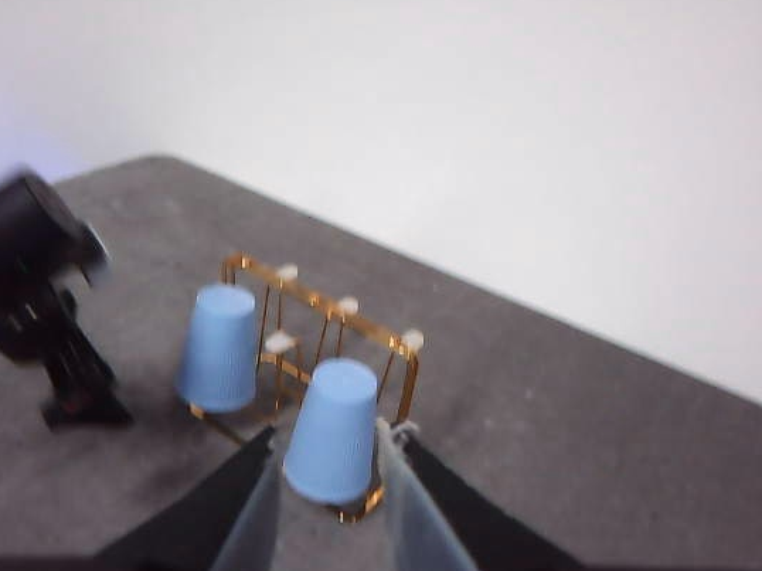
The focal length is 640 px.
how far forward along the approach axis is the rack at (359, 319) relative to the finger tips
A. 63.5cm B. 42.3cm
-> B. 42.3cm
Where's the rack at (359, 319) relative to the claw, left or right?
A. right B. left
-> A. right
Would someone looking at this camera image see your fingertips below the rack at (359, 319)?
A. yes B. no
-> A. yes
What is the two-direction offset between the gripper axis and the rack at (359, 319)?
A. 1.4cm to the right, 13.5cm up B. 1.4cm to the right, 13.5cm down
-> B. 1.4cm to the right, 13.5cm down
